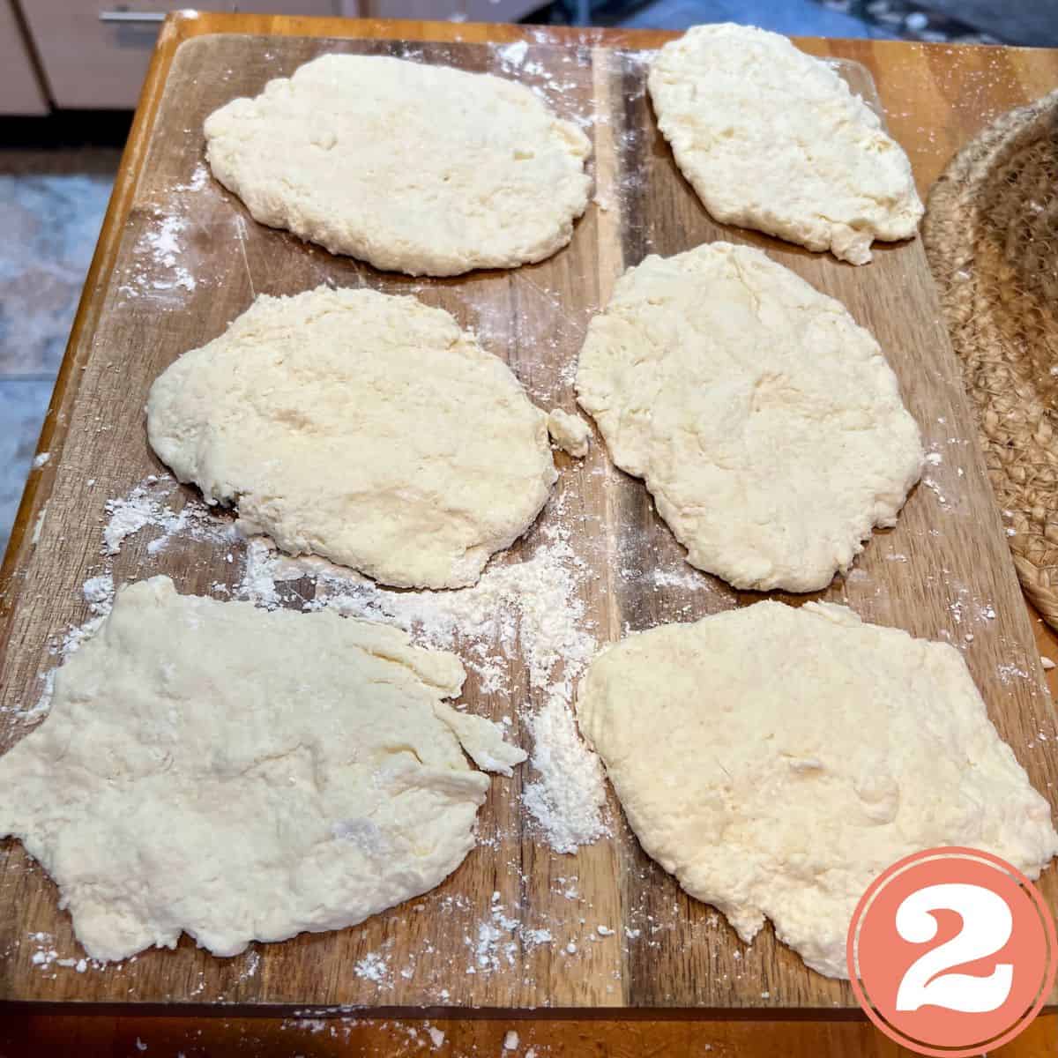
1. Let me know the depth of the uncooked flatbread dough @ (360, 435). A rough figure will do. Spell it out.
four hundred seventy-one millimetres
2. Let me know the depth of pixel (1037, 802). A rough figure will do. Spell it out.
four hundred twenty-one millimetres
3. Let me know the depth of pixel (357, 189). A rough figure will do. Spell it out.
five hundred twenty-six millimetres
4. Let me know the depth of pixel (666, 425). A rough figure will do. Spell it out.
four hundred eighty millimetres
5. Let me know the depth of pixel (1041, 295). A rough figure will do. Spell it out.
five hundred twenty millimetres
6. Give the 3D distance separating pixel (1041, 295) and the uncooked flatbread dough @ (360, 435). A rough figure will do. Spell it out.
two hundred fifty-six millimetres
7. Can you measure pixel (357, 189) to pixel (666, 425)? A rough figure will do. Spell it out.
one hundred fifty millimetres
